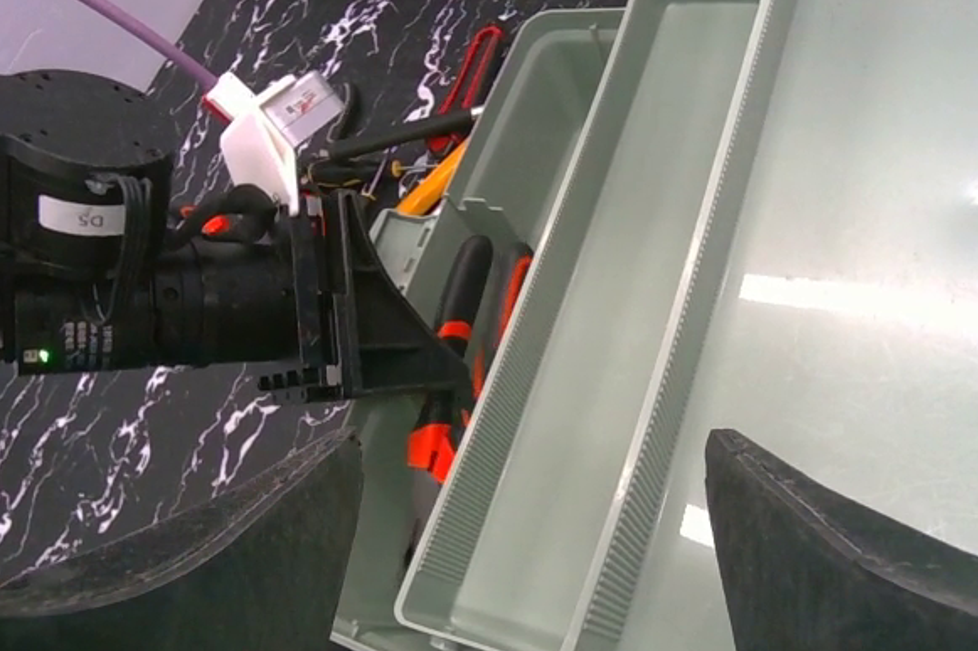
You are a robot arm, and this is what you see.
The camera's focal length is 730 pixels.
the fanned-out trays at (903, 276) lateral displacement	12.9cm right
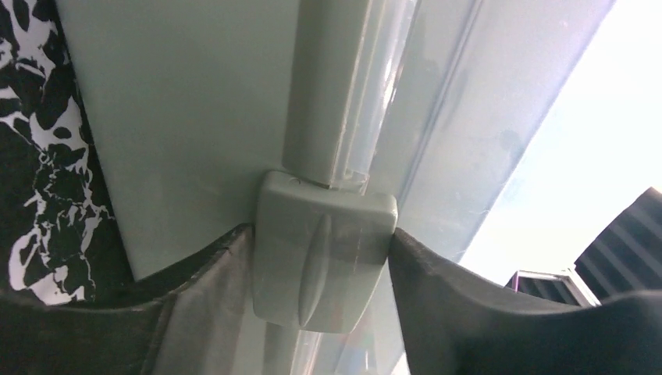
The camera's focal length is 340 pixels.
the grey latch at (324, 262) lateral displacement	0.2cm right
